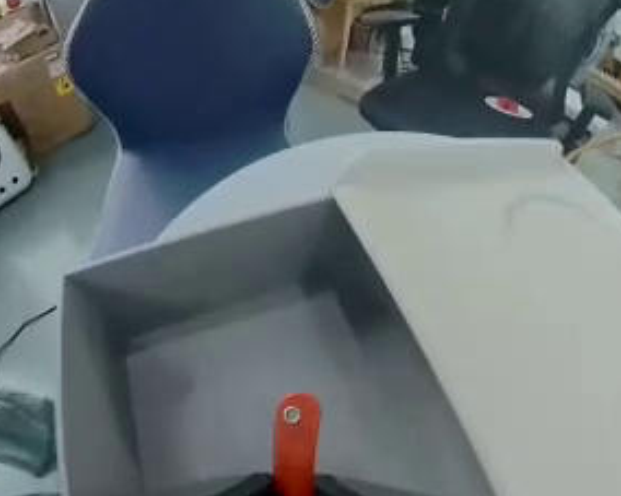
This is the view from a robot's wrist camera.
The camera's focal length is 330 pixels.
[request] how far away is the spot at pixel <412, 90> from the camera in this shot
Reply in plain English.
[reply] The estimated depth of the spot at pixel <412, 90> from the camera is 958 millimetres.
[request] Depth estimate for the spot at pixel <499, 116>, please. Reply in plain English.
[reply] The spot at pixel <499, 116> is at a depth of 916 millimetres.
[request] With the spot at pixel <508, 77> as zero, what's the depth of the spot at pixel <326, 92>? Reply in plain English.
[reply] The depth offset of the spot at pixel <326, 92> relative to the spot at pixel <508, 77> is 1596 millimetres.
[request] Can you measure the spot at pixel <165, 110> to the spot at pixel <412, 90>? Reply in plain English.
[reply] Going straight from the spot at pixel <165, 110> to the spot at pixel <412, 90> covers 695 millimetres.
